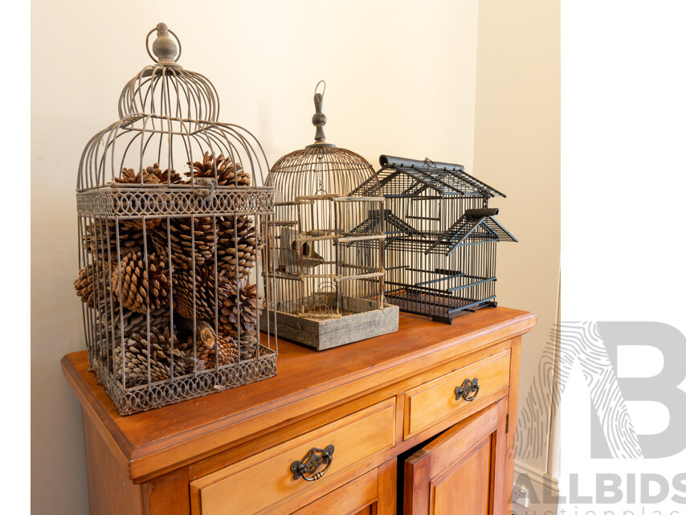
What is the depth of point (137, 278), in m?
0.631
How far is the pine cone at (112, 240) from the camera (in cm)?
67.8
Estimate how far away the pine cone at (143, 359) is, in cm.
63.5
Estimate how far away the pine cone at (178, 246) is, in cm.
67.1
